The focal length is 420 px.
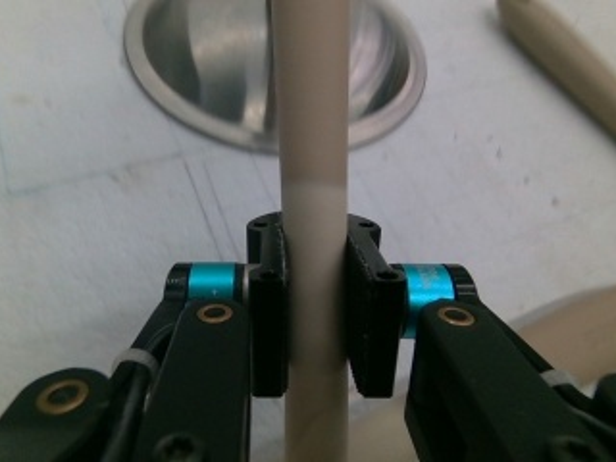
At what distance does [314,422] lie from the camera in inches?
3.50

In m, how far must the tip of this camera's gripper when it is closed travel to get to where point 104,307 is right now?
0.068

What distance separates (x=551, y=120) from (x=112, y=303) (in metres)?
0.217

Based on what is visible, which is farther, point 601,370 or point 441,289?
point 601,370

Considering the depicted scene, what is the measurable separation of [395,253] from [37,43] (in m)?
0.183

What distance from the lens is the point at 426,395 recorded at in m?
0.072

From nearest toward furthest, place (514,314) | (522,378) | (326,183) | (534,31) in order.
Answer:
1. (522,378)
2. (326,183)
3. (514,314)
4. (534,31)

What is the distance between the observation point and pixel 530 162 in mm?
199

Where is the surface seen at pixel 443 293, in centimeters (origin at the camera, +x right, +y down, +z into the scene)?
(2.5, 1.2, 8.1)

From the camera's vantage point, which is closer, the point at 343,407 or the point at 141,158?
the point at 343,407

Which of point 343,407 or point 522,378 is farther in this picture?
point 343,407

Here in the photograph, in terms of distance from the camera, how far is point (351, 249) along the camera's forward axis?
86 millimetres

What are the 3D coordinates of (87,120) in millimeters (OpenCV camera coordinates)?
(-91, -46, 164)

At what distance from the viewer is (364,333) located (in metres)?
0.079

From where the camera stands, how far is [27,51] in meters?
0.176

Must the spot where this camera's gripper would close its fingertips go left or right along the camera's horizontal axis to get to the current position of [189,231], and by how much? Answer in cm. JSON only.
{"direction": "left", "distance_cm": 4.2}

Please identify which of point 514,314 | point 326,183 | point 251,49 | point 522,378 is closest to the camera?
point 522,378

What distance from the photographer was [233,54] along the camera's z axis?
18.8 centimetres

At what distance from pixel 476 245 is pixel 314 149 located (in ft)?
0.367

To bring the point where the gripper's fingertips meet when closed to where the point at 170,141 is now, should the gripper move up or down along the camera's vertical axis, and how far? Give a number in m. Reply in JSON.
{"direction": "up", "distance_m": 0.044}

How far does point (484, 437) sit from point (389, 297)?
2.8 centimetres

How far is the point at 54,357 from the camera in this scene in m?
0.118

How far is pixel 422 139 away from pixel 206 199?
102 mm

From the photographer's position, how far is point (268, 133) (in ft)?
0.572

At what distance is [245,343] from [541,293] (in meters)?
0.140

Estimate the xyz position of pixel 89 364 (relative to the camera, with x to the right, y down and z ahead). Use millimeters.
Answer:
(-65, 40, 119)

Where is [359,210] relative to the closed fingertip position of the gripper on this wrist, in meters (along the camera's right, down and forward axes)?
(0.021, -0.015, 0.053)
